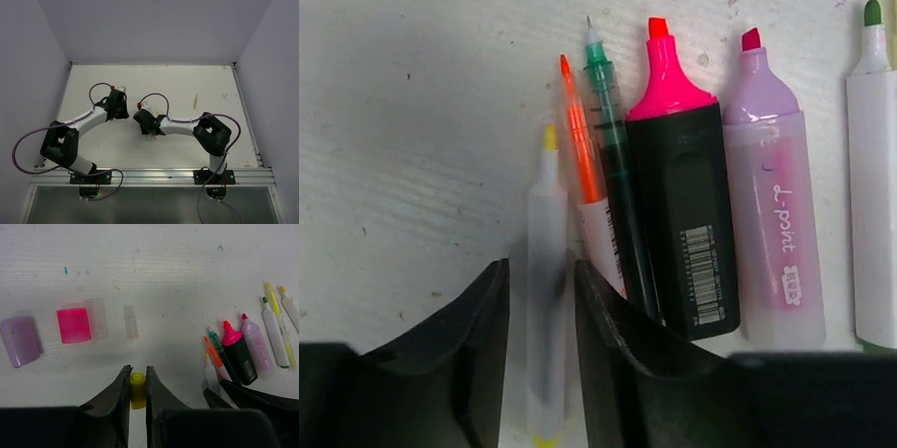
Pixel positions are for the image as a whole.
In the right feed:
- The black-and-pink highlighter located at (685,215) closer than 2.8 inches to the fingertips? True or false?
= True.
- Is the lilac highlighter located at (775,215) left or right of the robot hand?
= right
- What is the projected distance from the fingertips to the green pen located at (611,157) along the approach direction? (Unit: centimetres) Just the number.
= 1.7
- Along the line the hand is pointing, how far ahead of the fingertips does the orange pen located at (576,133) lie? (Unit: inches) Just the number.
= 0.9
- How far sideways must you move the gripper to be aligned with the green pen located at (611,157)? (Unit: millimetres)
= right 22
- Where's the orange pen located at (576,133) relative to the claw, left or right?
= right
